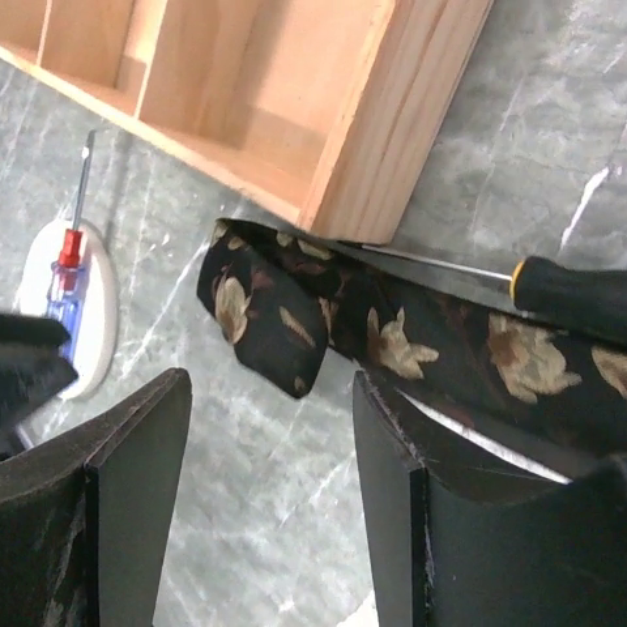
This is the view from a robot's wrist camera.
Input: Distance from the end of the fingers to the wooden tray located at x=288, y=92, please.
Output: 15.0 cm
